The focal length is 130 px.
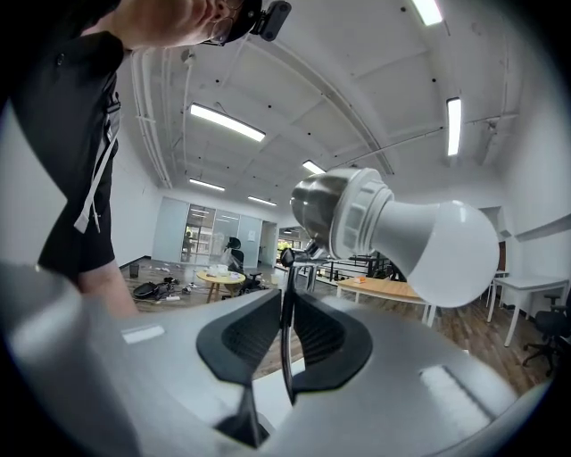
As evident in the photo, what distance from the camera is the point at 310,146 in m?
3.009

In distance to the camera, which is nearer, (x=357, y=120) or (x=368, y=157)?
(x=357, y=120)

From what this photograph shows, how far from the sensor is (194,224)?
4.508m

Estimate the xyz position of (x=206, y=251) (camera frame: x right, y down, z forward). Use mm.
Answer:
(-3264, 1079, 4720)

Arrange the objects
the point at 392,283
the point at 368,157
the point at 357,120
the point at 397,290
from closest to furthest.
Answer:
the point at 397,290, the point at 392,283, the point at 357,120, the point at 368,157

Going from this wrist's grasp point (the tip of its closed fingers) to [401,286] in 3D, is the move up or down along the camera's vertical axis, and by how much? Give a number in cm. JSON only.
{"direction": "down", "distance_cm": 73.8}

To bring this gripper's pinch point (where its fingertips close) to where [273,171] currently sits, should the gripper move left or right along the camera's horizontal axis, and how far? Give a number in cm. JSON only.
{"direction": "left", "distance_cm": 55.1}

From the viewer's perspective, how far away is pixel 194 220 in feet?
14.807

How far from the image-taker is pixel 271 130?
260.7cm

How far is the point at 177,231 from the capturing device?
407.9 cm

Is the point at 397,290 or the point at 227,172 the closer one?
the point at 397,290

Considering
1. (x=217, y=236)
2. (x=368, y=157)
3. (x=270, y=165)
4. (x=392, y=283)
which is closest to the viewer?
(x=392, y=283)

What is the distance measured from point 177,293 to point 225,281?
5.232ft

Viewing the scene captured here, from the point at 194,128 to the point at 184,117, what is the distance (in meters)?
1.353

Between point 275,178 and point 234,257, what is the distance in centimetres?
373.8

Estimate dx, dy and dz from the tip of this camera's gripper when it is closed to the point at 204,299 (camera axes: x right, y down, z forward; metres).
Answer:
(-1.474, 1.268, 1.821)

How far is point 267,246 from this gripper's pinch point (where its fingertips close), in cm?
614.5

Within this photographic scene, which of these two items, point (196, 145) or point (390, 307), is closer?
point (390, 307)

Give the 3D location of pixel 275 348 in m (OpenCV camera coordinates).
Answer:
(-0.159, 1.375, 1.157)

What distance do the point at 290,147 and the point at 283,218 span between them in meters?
3.204

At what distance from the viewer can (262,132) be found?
1.818m

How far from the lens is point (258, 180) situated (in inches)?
204.53

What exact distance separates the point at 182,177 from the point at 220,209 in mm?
1990

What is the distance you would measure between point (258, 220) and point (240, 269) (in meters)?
4.276

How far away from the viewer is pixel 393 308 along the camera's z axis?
205.1cm

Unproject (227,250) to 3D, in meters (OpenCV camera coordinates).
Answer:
(-0.979, 0.422, 1.996)

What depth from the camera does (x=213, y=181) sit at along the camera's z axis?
503.6cm
